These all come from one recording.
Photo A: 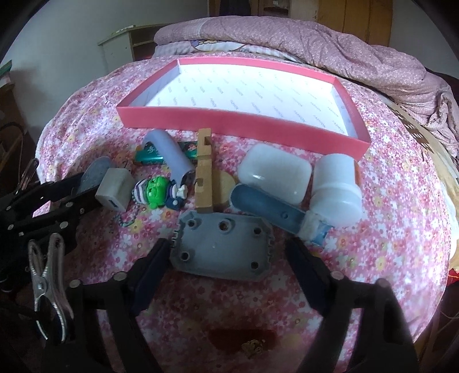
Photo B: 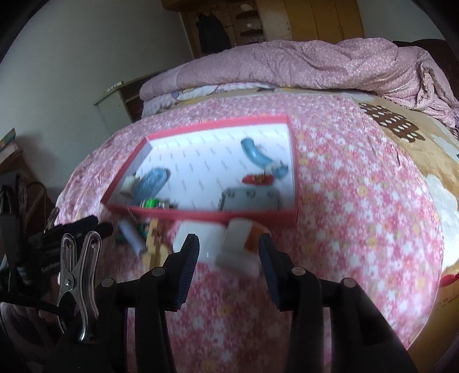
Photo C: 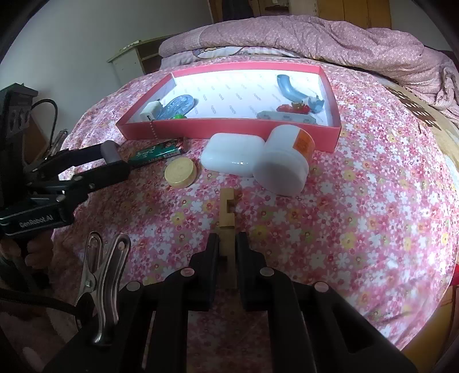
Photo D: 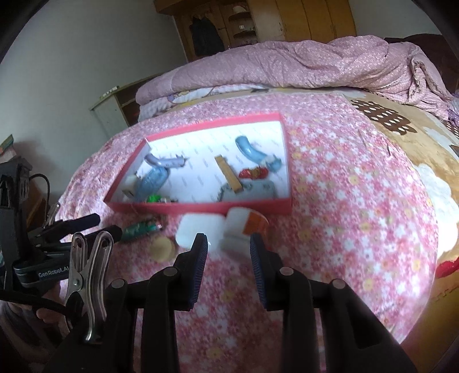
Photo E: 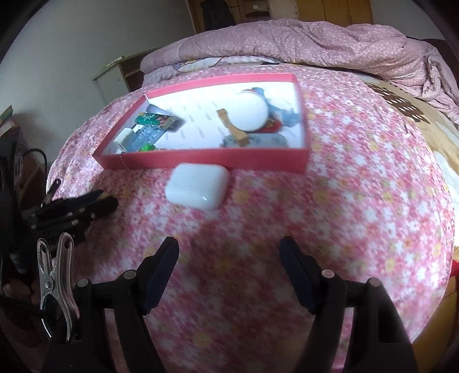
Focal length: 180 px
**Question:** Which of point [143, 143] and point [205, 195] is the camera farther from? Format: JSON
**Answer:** {"result": "point [143, 143]"}

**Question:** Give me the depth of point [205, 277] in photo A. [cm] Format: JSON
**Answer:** {"result_cm": 10.9}

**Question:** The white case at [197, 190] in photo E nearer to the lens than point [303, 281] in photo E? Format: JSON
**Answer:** {"result": false}

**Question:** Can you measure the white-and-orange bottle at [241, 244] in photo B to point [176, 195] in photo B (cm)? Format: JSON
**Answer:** {"result_cm": 13.8}

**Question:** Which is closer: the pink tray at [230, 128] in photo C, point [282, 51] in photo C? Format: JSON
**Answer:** {"result": "pink tray at [230, 128] in photo C"}

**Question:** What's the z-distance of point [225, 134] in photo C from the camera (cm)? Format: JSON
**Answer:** {"result_cm": 16.3}

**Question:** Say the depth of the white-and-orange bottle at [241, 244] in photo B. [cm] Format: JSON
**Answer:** {"result_cm": 13.7}

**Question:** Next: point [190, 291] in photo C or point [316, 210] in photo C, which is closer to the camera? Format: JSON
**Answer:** {"result": "point [190, 291] in photo C"}

